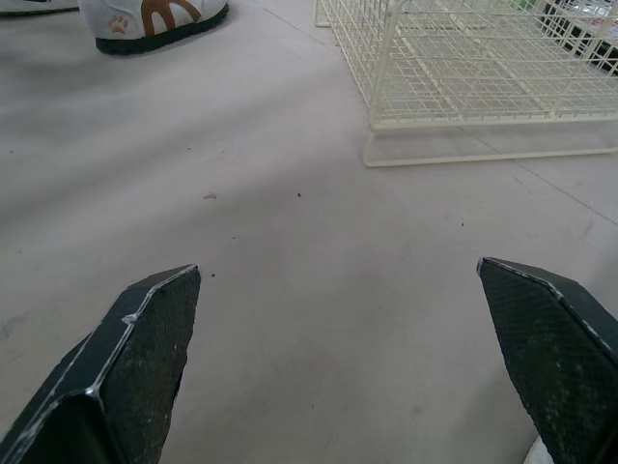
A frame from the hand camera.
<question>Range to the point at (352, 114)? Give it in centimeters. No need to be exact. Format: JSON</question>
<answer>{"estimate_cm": 29}</answer>
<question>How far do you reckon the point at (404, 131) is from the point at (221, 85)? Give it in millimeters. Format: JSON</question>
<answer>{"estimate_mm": 152}</answer>
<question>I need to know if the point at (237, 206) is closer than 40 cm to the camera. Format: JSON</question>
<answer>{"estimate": true}</answer>
